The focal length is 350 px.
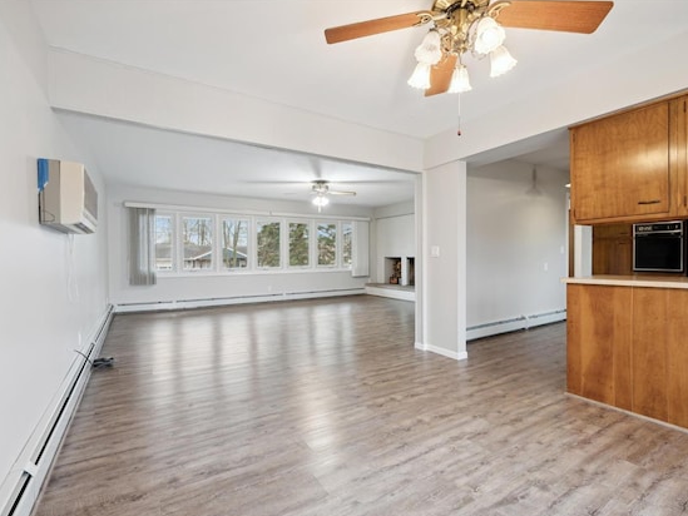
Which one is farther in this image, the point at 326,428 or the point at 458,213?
the point at 458,213

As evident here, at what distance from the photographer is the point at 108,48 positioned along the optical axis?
221 cm

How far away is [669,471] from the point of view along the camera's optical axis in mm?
1835

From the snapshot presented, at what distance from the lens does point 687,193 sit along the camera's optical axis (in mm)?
2280

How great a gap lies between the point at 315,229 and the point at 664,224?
22.6ft

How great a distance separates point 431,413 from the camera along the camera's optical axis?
2.49 m

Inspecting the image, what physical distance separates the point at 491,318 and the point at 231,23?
4.44m

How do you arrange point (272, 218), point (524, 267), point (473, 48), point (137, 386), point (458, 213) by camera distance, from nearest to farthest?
point (473, 48)
point (137, 386)
point (458, 213)
point (524, 267)
point (272, 218)

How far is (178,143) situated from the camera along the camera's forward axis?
157 inches

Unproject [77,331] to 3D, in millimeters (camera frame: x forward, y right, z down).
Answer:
(3075, -2420, 664)

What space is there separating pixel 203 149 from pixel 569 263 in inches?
231

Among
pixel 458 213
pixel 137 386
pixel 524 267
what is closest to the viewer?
pixel 137 386

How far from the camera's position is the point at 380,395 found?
2.82 meters

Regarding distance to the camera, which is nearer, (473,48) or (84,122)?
(473,48)

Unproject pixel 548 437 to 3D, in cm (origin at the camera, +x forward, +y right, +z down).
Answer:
(217, 127, 112)

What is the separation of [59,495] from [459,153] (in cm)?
397

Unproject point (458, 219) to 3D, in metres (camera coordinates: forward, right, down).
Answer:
(3.74, 1.22, -0.41)

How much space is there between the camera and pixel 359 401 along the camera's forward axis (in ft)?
8.84

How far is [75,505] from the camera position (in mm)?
1554

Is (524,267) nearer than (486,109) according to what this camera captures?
No

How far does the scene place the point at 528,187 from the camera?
515 cm

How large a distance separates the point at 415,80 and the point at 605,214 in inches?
75.3

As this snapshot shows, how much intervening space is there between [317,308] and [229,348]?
325cm
